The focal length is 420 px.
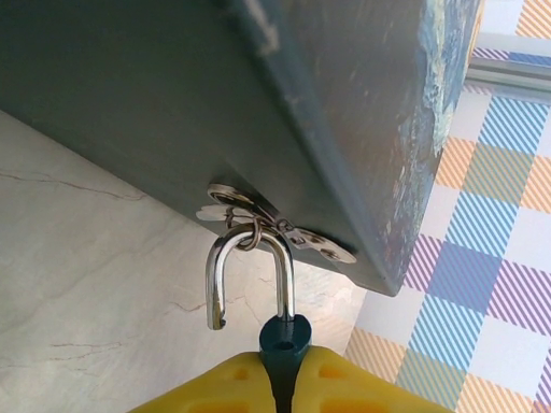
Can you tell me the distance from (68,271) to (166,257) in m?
0.043

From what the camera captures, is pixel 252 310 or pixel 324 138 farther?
pixel 252 310

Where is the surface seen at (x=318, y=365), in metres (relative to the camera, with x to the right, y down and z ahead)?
(0.008, 0.031, 0.082)

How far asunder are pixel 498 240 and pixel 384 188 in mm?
632

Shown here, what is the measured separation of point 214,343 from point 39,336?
0.112 metres

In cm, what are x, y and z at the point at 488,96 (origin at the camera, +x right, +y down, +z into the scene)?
(36.0, -18.7, 71.1)

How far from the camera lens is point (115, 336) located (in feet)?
0.483

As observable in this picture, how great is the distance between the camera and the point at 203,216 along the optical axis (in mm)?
128

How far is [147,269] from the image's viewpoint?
15.2 cm

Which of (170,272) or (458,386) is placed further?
(458,386)

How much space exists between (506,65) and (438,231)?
294 mm

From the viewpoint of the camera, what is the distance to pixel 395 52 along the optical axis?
0.239ft

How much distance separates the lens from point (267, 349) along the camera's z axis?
0.283 feet

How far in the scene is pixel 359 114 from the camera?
0.214 ft

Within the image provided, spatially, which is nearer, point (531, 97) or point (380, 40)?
point (380, 40)

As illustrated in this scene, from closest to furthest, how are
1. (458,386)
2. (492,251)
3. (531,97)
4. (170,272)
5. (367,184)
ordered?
(367,184)
(170,272)
(458,386)
(492,251)
(531,97)

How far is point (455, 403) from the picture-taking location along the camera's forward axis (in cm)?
58.6

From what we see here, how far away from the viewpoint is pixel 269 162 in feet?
0.209

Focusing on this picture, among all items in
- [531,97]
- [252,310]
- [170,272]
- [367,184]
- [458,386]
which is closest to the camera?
[367,184]

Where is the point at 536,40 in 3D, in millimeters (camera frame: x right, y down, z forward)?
(385, -245, 619)

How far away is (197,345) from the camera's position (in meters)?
0.202

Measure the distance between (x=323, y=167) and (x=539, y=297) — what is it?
2.190 feet

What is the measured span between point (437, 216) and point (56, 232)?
0.647m
